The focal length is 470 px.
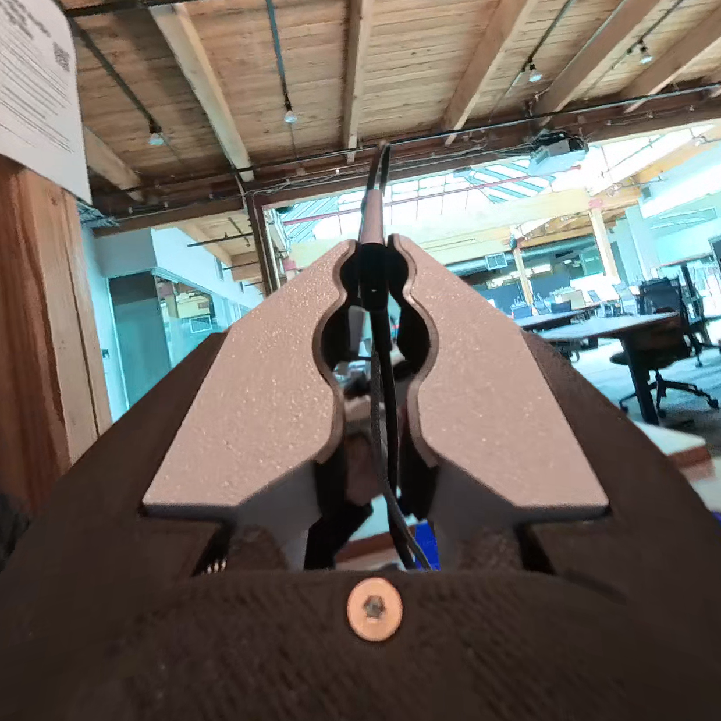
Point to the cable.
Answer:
(384,377)

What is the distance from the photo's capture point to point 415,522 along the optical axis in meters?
0.665

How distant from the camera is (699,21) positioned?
4126 mm

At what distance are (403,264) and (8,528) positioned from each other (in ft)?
1.516

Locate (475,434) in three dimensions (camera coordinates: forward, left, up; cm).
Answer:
(7.6, -1.8, -1.0)

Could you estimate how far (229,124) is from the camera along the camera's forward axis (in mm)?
3923

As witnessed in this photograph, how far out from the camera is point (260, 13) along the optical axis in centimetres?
294.8

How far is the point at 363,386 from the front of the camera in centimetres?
41.2

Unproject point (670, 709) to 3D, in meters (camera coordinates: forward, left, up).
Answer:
(0.048, -0.029, -0.031)

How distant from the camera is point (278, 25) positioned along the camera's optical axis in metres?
3.084

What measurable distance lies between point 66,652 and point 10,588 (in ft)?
0.039

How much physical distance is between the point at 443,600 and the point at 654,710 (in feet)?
0.066

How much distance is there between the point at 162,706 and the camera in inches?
1.96

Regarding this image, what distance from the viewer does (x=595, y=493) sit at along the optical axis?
6.8cm

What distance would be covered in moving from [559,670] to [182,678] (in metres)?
0.036
